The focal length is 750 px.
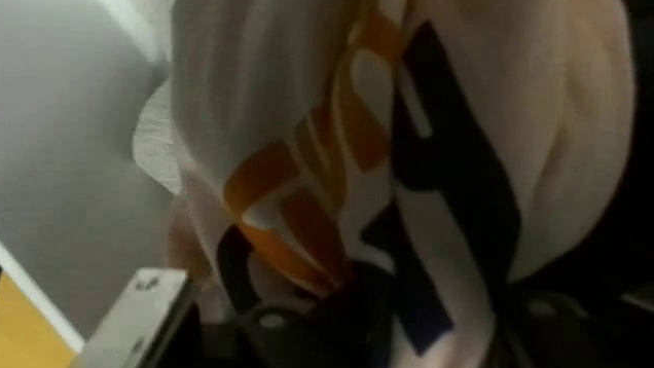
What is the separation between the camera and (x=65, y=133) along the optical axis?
31.7 centimetres

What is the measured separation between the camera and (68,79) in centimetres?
33.4

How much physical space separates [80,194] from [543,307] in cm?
22.3

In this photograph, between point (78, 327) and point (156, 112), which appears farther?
point (156, 112)

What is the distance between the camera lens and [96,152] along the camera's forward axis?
0.322 metres

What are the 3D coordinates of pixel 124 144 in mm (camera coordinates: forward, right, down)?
(337, -91, -18)

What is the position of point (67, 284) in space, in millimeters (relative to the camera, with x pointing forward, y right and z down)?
(274, -96, 37)

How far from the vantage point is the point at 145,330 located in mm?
115

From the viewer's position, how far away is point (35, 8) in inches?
13.47

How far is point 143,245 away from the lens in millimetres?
311

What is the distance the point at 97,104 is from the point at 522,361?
0.266 metres

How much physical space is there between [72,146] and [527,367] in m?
0.247

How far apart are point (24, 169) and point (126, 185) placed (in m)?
0.046

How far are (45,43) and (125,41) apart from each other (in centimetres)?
4.5

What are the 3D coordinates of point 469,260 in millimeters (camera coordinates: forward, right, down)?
(141, 26, 14)

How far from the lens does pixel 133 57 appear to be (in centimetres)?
36.9

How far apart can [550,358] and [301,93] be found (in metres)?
0.073

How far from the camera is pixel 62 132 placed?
31.6 cm

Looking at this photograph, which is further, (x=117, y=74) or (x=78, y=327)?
(x=117, y=74)

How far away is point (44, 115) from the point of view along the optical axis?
314mm
